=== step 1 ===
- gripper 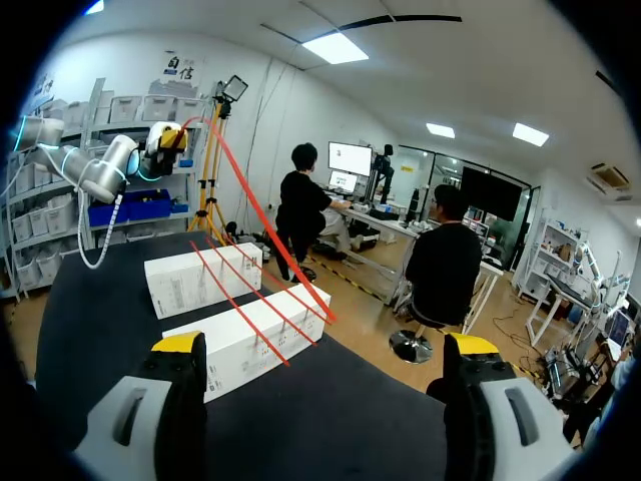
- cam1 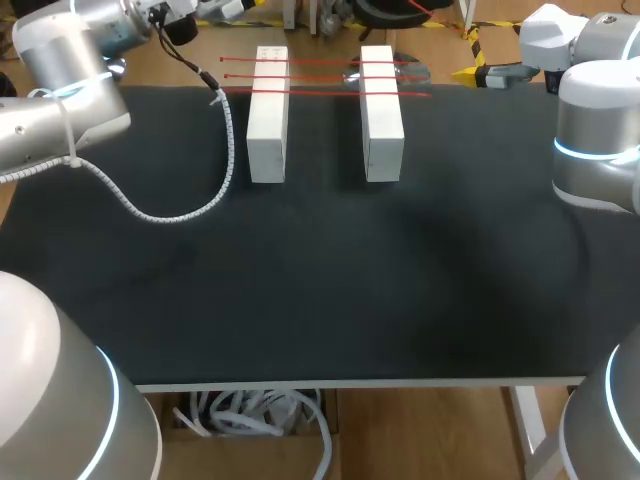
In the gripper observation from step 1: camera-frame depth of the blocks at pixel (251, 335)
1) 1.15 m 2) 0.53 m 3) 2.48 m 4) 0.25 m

4

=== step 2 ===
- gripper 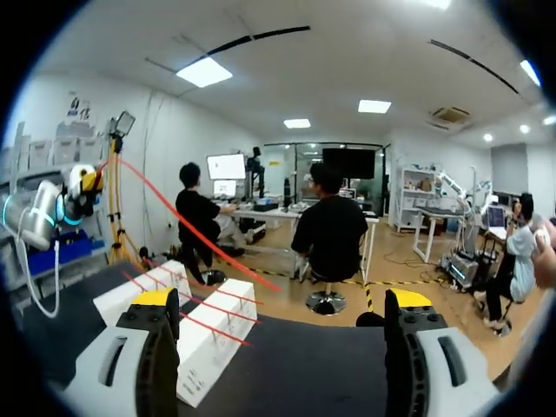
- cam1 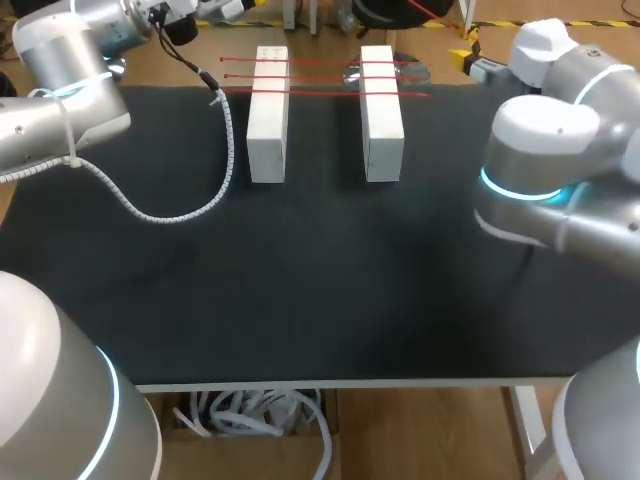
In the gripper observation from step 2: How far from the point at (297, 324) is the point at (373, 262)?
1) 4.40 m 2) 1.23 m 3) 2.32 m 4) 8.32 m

3

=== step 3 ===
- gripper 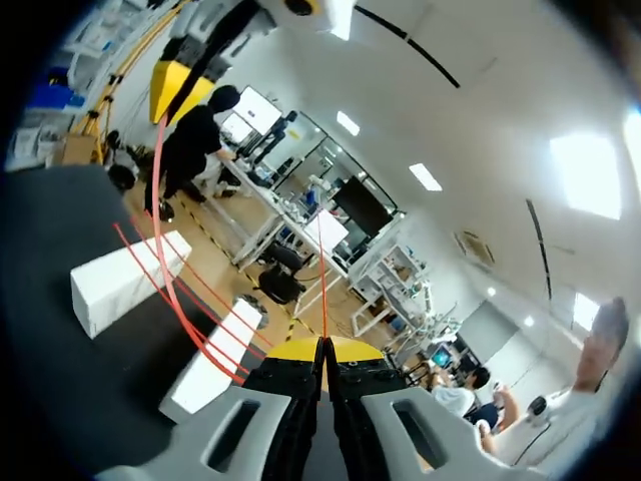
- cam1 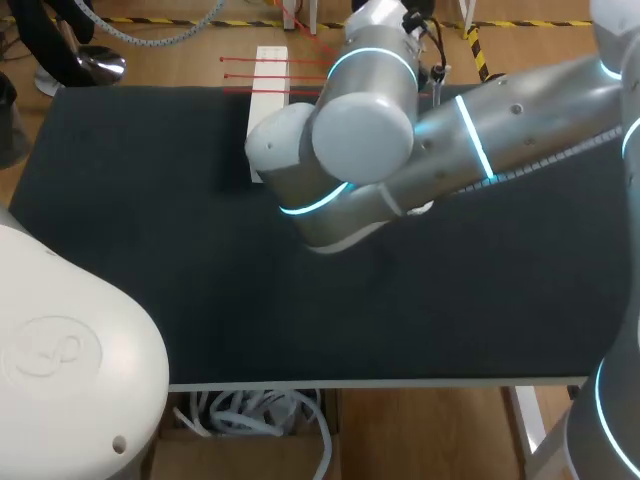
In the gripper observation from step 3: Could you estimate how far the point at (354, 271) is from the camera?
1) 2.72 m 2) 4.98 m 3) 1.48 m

2

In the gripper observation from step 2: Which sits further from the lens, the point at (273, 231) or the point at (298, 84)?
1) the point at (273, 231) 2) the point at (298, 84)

1

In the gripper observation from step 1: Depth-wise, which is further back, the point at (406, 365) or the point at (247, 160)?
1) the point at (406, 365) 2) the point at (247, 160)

2

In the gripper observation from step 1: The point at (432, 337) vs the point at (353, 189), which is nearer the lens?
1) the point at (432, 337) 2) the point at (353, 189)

1

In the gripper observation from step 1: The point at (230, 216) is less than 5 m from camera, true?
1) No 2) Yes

2

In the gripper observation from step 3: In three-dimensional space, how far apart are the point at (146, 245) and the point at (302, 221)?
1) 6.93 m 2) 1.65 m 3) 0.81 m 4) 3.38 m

2

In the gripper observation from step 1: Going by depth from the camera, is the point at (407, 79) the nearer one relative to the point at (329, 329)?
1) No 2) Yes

1

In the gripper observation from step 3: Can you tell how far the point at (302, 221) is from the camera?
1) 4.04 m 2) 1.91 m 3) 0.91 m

2

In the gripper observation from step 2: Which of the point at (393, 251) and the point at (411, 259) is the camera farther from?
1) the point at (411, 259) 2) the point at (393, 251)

2

